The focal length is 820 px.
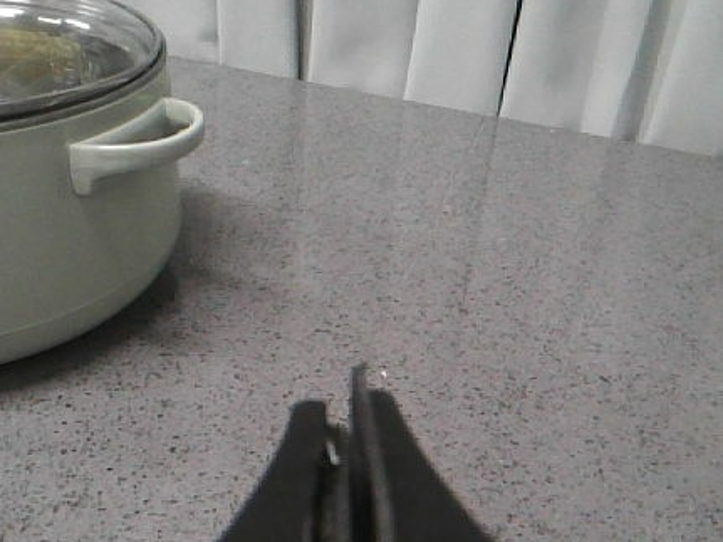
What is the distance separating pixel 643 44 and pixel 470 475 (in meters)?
0.469

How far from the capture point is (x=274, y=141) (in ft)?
2.215

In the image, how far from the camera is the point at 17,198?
347 millimetres

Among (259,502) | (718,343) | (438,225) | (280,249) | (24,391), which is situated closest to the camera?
(259,502)

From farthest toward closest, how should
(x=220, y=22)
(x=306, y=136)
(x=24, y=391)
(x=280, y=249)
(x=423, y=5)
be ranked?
(x=220, y=22) > (x=423, y=5) > (x=306, y=136) > (x=280, y=249) > (x=24, y=391)

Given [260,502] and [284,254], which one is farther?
[284,254]

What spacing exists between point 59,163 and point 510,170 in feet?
1.331

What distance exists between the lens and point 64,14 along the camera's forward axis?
0.474m

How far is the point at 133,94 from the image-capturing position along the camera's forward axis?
15.16 inches

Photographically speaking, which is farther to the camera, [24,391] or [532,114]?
[532,114]

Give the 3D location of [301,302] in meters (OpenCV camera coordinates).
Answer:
(-0.035, 0.019, 0.483)

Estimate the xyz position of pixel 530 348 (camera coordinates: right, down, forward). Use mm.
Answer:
(94, 43, 467)

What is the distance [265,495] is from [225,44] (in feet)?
2.550

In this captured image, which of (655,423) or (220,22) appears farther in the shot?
(220,22)

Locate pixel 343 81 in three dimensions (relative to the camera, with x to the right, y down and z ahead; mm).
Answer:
(-18, -186, 803)

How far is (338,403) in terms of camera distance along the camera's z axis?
1.351 ft

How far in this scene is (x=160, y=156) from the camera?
361mm

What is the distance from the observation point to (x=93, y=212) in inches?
14.85

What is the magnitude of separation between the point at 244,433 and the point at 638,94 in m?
0.510

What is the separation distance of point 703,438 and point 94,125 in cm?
32.6

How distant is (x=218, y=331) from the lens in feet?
1.481

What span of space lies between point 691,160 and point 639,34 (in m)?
0.117

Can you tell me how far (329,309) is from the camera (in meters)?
0.479
